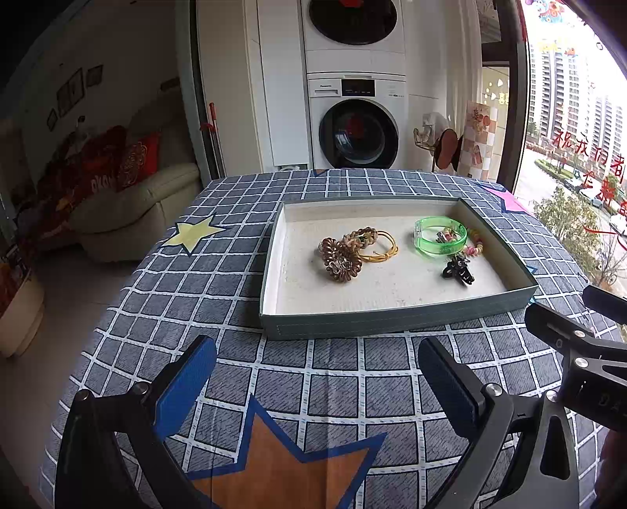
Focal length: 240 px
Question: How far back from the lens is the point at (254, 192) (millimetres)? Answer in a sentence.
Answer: By my estimate, the point at (254, 192) is 478 millimetres from the camera.

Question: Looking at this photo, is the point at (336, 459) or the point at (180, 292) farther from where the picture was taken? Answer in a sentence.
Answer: Comparing how far the point at (336, 459) and the point at (180, 292) are from the camera, the farther is the point at (180, 292).

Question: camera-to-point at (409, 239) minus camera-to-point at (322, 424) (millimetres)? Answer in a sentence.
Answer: With the point at (322, 424) set to zero depth, the point at (409, 239) sits at 155 millimetres.

